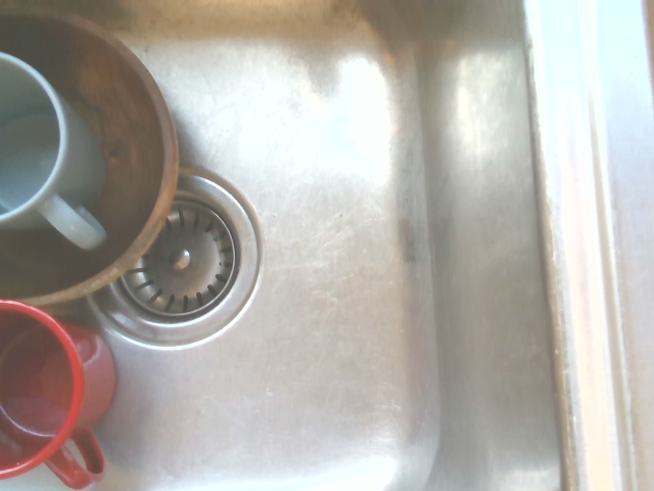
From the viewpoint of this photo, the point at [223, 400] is 31.7 cm away.
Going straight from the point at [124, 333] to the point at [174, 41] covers 15.5 cm.
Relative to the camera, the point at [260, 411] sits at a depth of 31.6 cm.
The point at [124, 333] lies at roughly 31.9 cm from the camera.
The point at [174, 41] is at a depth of 33.0 cm.
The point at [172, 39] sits 33.0 cm from the camera.
